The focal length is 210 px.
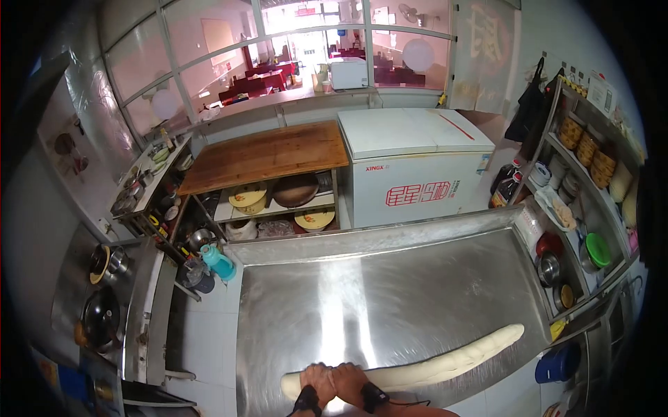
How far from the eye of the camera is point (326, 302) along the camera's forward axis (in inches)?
25.61

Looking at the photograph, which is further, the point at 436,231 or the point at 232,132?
the point at 232,132

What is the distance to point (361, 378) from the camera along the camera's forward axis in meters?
0.432

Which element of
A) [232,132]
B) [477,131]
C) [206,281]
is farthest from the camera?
[232,132]

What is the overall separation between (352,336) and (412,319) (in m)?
0.195

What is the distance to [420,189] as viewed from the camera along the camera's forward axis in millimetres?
1403

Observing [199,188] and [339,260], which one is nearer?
[339,260]

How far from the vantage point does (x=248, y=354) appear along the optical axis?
21.65 inches

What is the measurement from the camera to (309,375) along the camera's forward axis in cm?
44.3

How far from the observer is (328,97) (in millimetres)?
1440

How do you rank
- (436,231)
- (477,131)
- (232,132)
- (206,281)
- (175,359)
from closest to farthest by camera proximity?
(436,231)
(175,359)
(477,131)
(206,281)
(232,132)

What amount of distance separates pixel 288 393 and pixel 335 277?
41.1cm

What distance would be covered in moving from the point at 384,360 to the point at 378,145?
1.067 m

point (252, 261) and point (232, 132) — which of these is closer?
point (252, 261)

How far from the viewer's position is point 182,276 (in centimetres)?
131.8

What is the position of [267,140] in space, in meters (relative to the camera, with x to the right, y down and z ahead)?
(-0.451, -0.558, 1.513)

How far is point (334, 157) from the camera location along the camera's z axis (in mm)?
1258

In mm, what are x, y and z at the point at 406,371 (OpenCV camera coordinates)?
(218, 433, 438)

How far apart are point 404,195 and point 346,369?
121.2 centimetres

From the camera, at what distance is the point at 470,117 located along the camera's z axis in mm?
1738

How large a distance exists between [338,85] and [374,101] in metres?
0.332

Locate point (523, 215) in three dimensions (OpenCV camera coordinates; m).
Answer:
(1.739, 0.017, 1.285)

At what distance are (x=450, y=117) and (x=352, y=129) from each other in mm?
851
